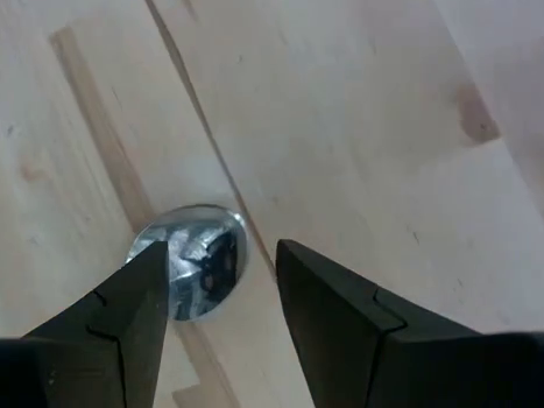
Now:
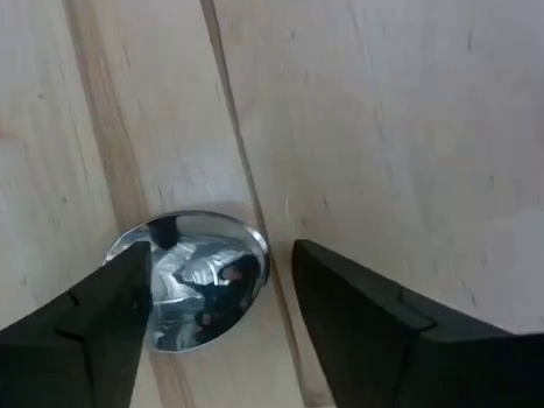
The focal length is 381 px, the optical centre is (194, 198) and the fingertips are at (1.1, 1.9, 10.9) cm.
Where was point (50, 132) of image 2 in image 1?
[67, 167]
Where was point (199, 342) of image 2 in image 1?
[210, 306]
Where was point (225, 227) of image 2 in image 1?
[213, 214]
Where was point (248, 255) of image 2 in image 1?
[228, 230]
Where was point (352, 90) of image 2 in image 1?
[292, 94]
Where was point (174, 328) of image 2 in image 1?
[187, 297]
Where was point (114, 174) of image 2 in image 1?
[123, 191]
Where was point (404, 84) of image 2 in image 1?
[330, 84]
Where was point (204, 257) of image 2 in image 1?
[196, 238]
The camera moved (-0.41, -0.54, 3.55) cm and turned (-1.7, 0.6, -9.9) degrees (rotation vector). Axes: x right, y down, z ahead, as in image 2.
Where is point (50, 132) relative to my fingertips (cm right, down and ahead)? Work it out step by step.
Match in image 1: (67, 167)
Lens distortion: small
Corrected for the turn = (67, 167) rotated by (1.7, -0.6, 9.9) degrees = (70, 134)
Disparity in x = 70 - 50 = 20 px
Pixels from centre = 70 - 194 = -124 px
Depth = (focal length * move right - pixels from centre * move ahead) / disparity = (381 * (-0.41) - (-124) * 3.55) / 20 = (-156.21 - (-440.2)) / 20 = 283.99 / 20 = 14.2 cm
Right of the camera = (x - centre x) * depth / focal length = (50 - 194) * 14.2 / 381 = -5.4 cm
Down from the camera = (y - centre y) * depth / focal length = (132 - 198) * 14.2 / 381 = -2.5 cm
From the fingertips = (right, down, depth) - fingertips = (-5.4, -2.5, 14.2) - (1.1, 1.9, 10.9) = (-6.5, -4.4, 3.3) cm
Between the fingers? no
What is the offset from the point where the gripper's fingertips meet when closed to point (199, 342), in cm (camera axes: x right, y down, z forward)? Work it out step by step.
Match in image 1: (210, 306)
Lens distortion: small
Corrected for the turn = (210, 306) rotated by (1.7, -0.6, 9.9) degrees = (188, 295)
Disparity in y = 295 - 342 = -47 px
Pixels from centre = 295 - 198 = 97 px
Depth = (focal length * move down - pixels from centre * move ahead) / disparity = (381 * (-0.54) - 97 * 3.55) / (-47) = (-205.74 - 344.35) / (-47) = -550.09 / (-47) = 11.7 cm
Right of the camera = (x - centre x) * depth / focal length = (199 - 194) * 11.7 / 381 = 0.2 cm
Down from the camera = (y - centre y) * depth / focal length = (342 - 198) * 11.7 / 381 = 4.4 cm
From the fingertips = (right, down, depth) - fingertips = (0.2, 4.4, 11.7) - (1.1, 1.9, 10.9) = (-0.9, 2.5, 0.8) cm
Between the fingers? no
